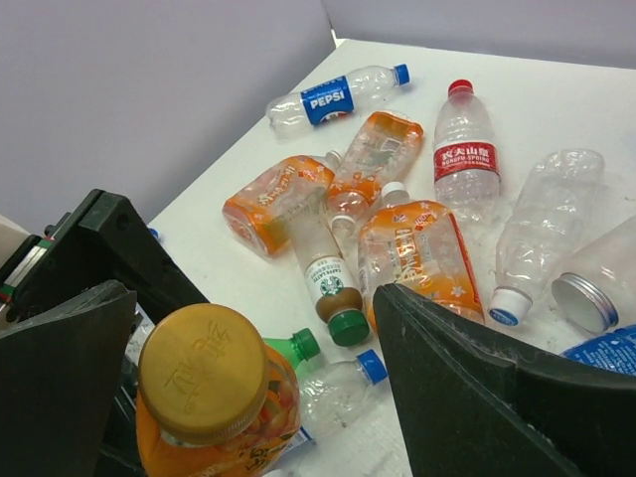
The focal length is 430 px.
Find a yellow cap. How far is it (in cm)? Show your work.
Location: (204, 357)
Edges: (203, 304), (203, 444)
Size in the image = 444 - 304 = 140 px
Physical size: about 4.0 cm
Distance from the camera = focal length * physical size / size in the image = 430 * 4.0 / 140 = 12.3 cm
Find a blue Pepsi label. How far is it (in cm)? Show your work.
Location: (327, 98)
Edges: (305, 109), (349, 93)
Size in the image = sqrt((349 - 305)^2 + (109 - 93)^2) = 47 px
Physical size: about 7.3 cm
Distance from the camera = focal length * physical size / size in the image = 430 * 7.3 / 47 = 66.8 cm
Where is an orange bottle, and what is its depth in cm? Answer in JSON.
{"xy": [219, 390], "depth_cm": 12.4}
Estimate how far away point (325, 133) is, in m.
0.712
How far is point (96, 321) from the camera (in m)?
0.119
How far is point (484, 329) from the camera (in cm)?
9.9
